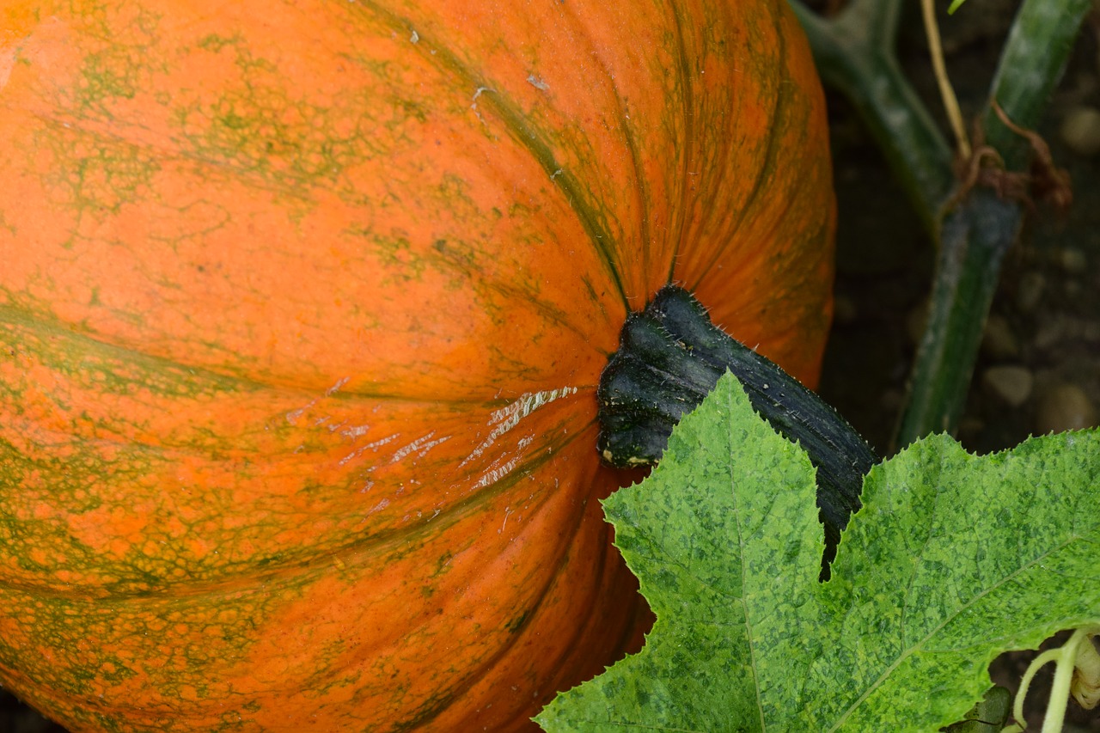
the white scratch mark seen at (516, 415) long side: 4.3 cm
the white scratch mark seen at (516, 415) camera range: 53.3 cm
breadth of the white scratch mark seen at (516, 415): 0.6 cm
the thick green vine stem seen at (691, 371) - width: 4.8 cm
